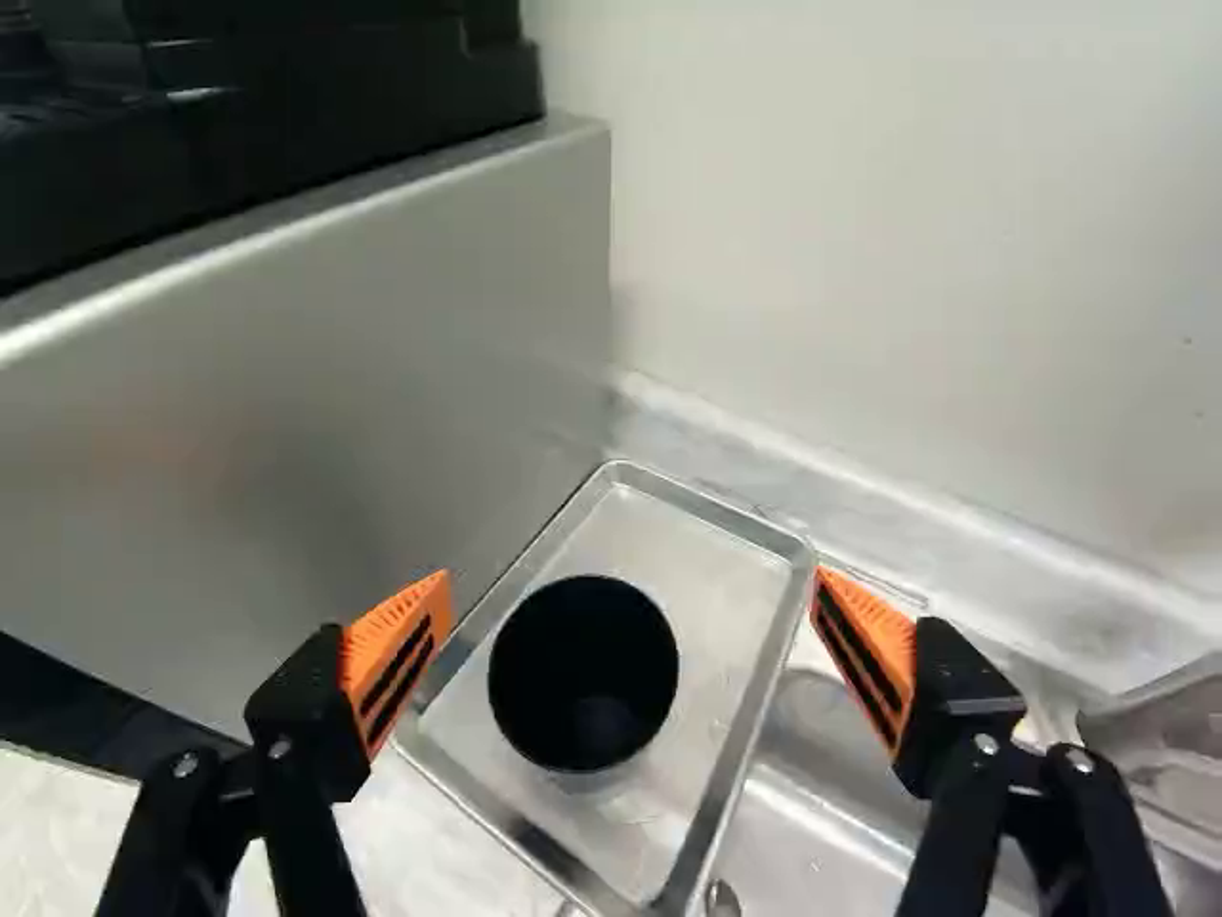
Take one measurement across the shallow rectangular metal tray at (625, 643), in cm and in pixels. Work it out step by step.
Real size ≈ 32.6 cm
Edges: (526, 859), (696, 491)
Apparent size = √((696 - 526)² + (859 - 491)²) = 405 px
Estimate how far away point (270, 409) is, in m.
0.168
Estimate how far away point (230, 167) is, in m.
0.148
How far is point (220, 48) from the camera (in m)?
0.135
